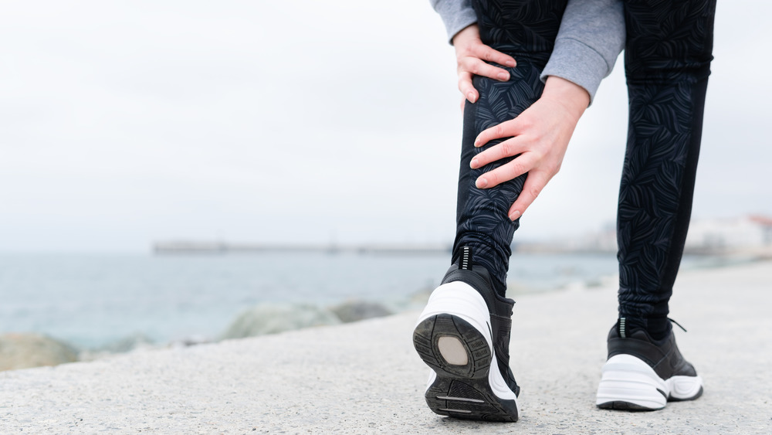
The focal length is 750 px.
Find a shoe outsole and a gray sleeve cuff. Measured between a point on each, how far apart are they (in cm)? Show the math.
Shoe outsole: at (459, 376), depth ≈ 80.2 cm
Gray sleeve cuff: at (577, 65), depth ≈ 88.4 cm
Gap in the image plane ≈ 37.7 cm
Depth gap = 88.4 - 80.2 = 8.2 cm
Distance = √(gap in the image plane² + depth gap²) = √(37.7² + 8.2²) = 38.6 cm
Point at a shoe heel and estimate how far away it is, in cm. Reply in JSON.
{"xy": [452, 347], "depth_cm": 78.2}
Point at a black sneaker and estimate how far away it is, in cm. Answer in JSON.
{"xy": [467, 347], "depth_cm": 77.8}
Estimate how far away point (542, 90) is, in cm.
90.7
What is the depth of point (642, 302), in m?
1.02
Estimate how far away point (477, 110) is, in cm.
89.0
